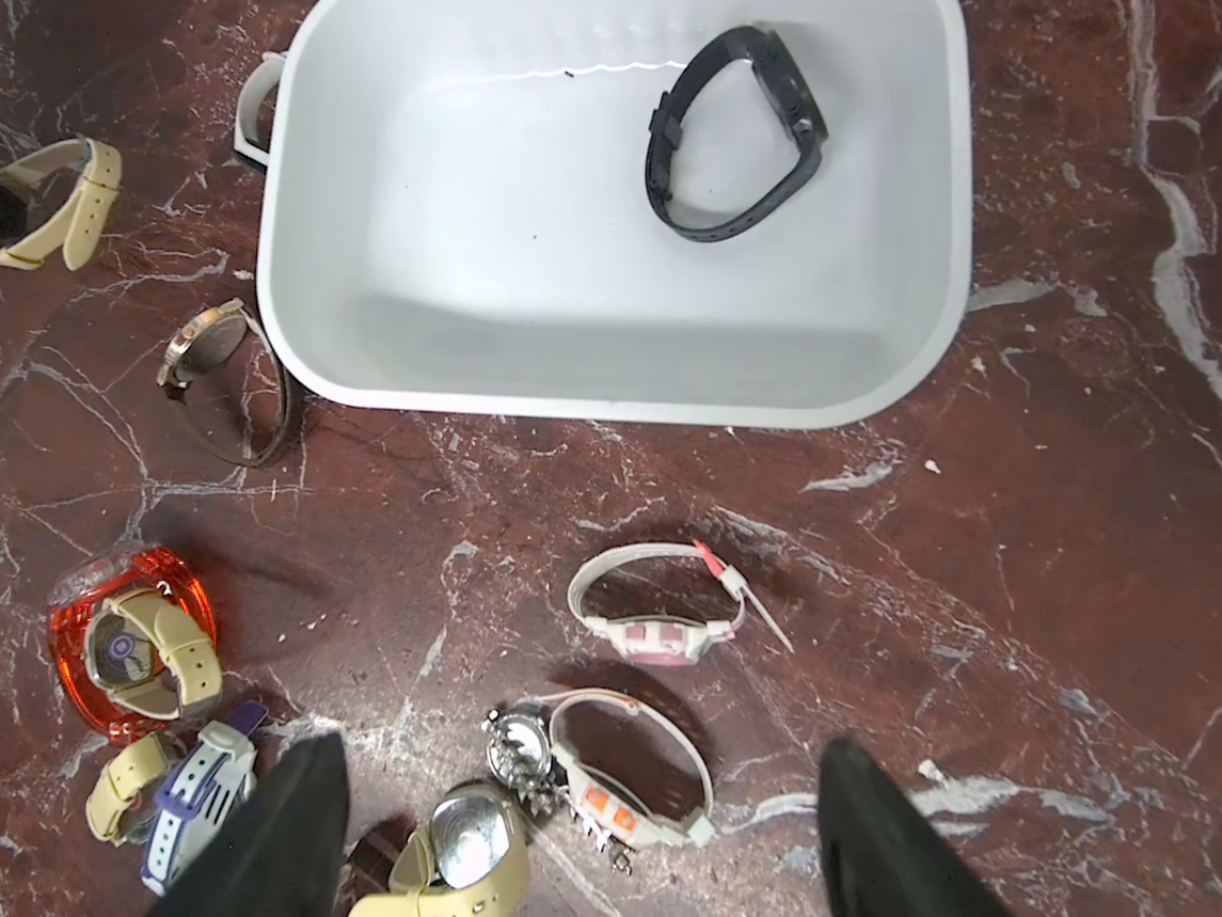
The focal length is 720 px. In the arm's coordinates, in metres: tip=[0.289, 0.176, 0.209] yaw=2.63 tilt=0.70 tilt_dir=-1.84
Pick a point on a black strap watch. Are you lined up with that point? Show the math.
Black strap watch: at (747, 43)
Spot straight below the gripper: (668, 621)
Error right in the image: about 0.036 m
Error up in the image: about 0.199 m
Image right, in the arm's axes = (cos(yaw), sin(yaw)) = (cos(2.63), sin(2.63)) = (-0.872, 0.490)
Image up, in the arm's axes = (-sin(yaw), cos(yaw)) = (-0.490, -0.872)
Move = error right * image right + error up * image up = 0.036 * (-0.872, 0.490) + 0.199 * (-0.490, -0.872) = (-0.129, -0.156) m
Goal = tip + move = (0.289, 0.176) + (-0.129, -0.156) = (0.160, 0.020) m
Length of the move = sqrt((-0.129)^2 + (-0.156)^2) = 0.202 m
Lined up (within 0.02 m)? 0.202 >= 0.02, so no
